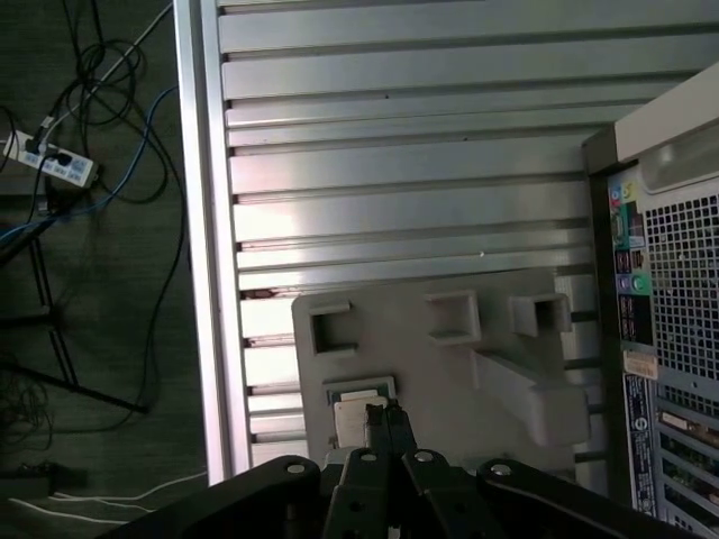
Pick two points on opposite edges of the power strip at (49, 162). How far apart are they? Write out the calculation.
True size: about 7.8 cm
Endpoints: (45, 173), (56, 146)
Apparent size = sqrt((56 - 45)^2 + (173 - 146)^2) = 29 px
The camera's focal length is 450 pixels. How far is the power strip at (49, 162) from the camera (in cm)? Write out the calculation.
Depth = focal length * true size / apparent size = 450 * 7.8 / 29 = 121.0 cm
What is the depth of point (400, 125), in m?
0.371
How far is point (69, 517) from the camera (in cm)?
118.4
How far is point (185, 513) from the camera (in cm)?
8.6
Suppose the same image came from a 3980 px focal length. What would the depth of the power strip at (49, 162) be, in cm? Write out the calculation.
Depth = focal length * true size / apparent size = 3980 * 7.8 / 29 = 1070.5 cm
